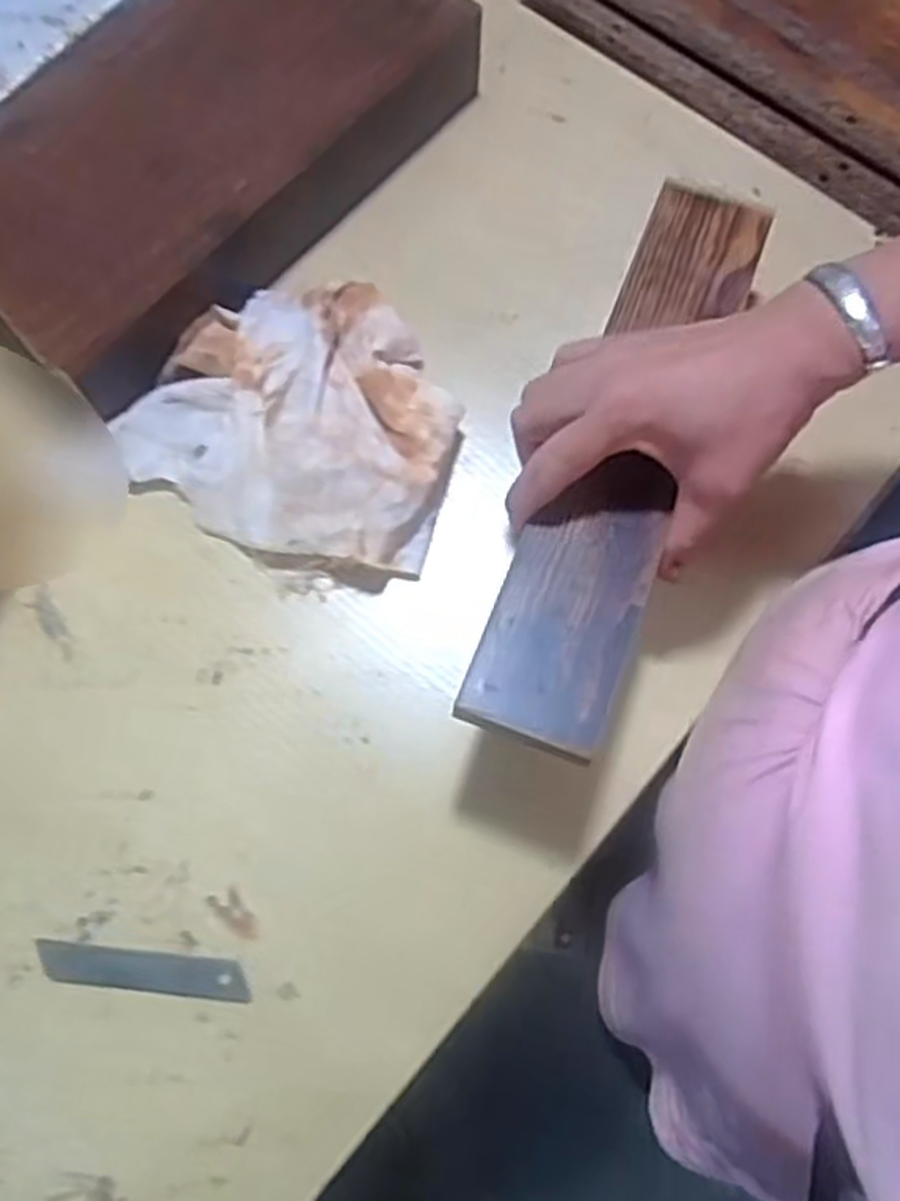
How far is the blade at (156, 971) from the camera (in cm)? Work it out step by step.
Opposite edges: (39, 959), (247, 982)
Physical span ≈ 9.7 cm
Span in the image = √((247 − 39)² + (982 − 959)²) = 209 px
Focal length ≈ 950 px
Distance = focal length × physical span / span in the image = 950 × 9.7 / 209 = 44.1 cm
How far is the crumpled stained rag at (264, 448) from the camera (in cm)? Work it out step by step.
Opposite edges: (110, 430), (460, 430)
Physical span ≈ 18.3 cm
Span in the image = 460 − 110 = 350 px
Distance = focal length × physical span / span in the image = 950 × 18.3 / 350 = 49.7 cm
